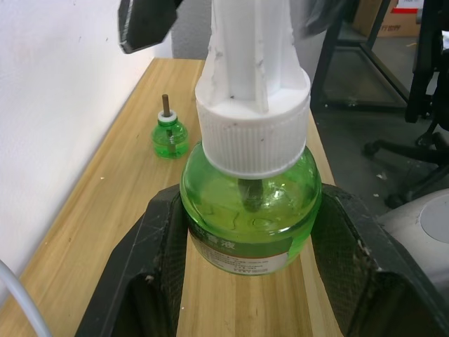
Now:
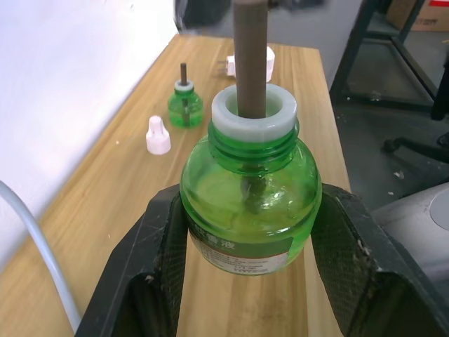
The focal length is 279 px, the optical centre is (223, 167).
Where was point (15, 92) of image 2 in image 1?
out of view
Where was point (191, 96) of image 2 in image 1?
[176, 126]
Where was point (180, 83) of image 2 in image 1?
[163, 115]
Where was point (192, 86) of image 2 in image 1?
[176, 116]
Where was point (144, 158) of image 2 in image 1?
[132, 192]
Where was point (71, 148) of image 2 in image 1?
[53, 190]
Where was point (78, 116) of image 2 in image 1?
[59, 156]
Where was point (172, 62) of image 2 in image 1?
[151, 89]
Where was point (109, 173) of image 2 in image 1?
[96, 212]
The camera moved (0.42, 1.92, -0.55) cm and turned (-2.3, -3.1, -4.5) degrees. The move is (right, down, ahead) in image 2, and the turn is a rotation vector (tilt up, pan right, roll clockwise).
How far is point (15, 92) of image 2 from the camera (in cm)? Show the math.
Match in image 1: out of view, so can't triangulate
Depth: about 22.3 cm
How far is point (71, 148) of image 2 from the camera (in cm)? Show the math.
Match in image 1: (53, 190)
Lens distortion: small
Corrected for the turn = (53, 190) rotated by (2.3, 3.1, 4.5) degrees = (72, 166)
Shift in y = 166 - 148 = 18 px
Pixels from centre = 166 - 167 = -1 px
Depth = (focal length * move down - pixels from centre * move ahead) / shift = (279 * 1.92 - (-1) * (-0.55)) / 18 = (535.68 - 0.55) / 18 = 535.13 / 18 = 29.7 cm
